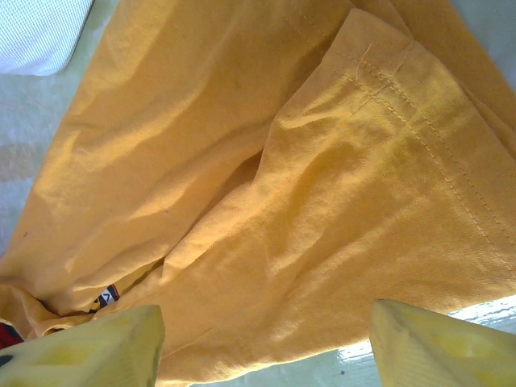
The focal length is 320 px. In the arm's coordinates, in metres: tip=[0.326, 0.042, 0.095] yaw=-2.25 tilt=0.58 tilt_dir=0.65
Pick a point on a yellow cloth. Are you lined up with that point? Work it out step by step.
Yellow cloth: pixel (268, 167)
Spot straight below the gripper: (349, 225)
Error right in the picture ≈ -0.035 m
Error up in the picture ≈ 0.029 m
Picture right, in the arm's axes = (cos(yaw), sin(yaw)) = (cos(-2.25), sin(-2.25)) = (-0.628, -0.778)
Picture up, in the arm's axes = (-sin(yaw), cos(yaw)) = (0.778, -0.628)
Move = error right · picture right + error up · picture up = -0.035 · (-0.628, -0.778) + 0.029 · (0.778, -0.628) = (0.045, 0.009) m
New position = tip + move = (0.326, 0.042) + (0.045, 0.009) = (0.371, 0.051) m
Length of the move = √(0.045² + 0.009²) = 0.046 m
Lined up (within 0.02 m)? 0.046 ≥ 0.02, so no
